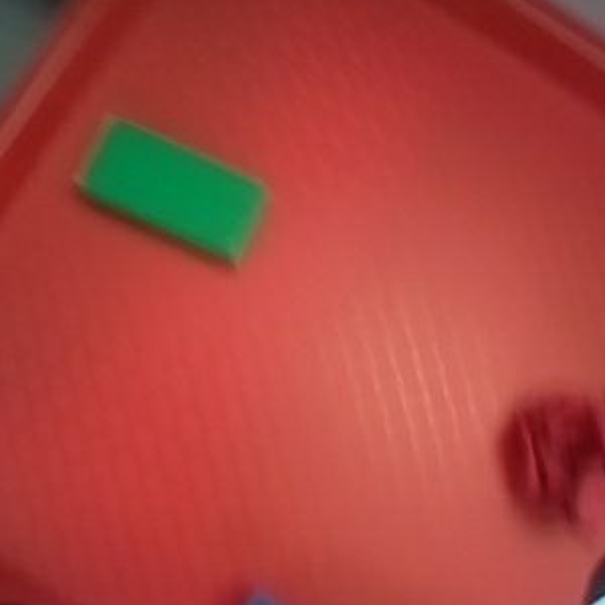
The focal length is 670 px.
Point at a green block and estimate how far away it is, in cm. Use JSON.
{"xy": [144, 176], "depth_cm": 22.9}
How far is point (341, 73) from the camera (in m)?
0.249
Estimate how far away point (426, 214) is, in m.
0.250
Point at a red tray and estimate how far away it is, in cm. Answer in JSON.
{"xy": [113, 430], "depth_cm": 23.4}
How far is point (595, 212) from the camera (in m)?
0.258
